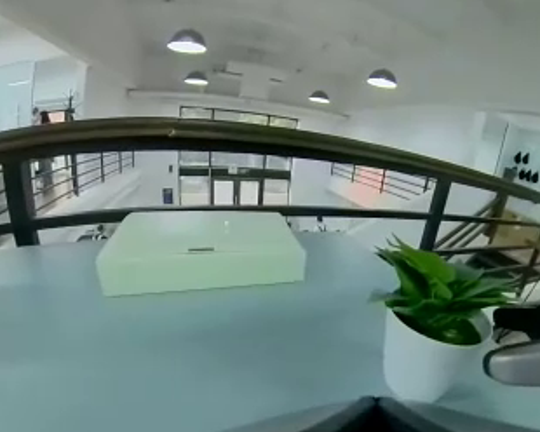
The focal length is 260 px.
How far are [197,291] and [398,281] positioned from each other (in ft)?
1.201

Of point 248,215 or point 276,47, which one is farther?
point 276,47

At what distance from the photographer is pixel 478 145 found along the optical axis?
379.8cm

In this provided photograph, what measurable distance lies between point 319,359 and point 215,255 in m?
0.225

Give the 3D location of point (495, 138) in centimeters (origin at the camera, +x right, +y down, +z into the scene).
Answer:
(444.1, -190.5, 413.3)

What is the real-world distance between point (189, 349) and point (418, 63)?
607.1 centimetres

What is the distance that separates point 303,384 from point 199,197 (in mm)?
8488

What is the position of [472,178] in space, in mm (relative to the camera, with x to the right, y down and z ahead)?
(839, -203, 908)

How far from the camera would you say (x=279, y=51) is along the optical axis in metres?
6.155

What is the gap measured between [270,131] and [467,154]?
15.510 ft

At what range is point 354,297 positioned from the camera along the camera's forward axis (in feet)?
1.327

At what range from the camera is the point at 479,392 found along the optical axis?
18.2 centimetres

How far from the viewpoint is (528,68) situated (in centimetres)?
242.2

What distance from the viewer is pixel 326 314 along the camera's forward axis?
0.359m

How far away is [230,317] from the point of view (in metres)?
0.355

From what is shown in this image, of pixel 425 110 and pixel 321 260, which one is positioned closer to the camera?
pixel 321 260

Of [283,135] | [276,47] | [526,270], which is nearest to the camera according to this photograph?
[283,135]

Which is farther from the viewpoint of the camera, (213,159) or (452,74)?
(213,159)

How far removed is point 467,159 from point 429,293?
5.063 meters

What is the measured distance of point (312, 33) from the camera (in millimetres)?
5081

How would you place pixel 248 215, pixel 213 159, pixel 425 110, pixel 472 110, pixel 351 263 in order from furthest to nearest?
pixel 213 159, pixel 425 110, pixel 472 110, pixel 248 215, pixel 351 263

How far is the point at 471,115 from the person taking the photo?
12.361ft

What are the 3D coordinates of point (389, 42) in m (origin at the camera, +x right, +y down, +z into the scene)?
(2.031, -3.555, 4.545)
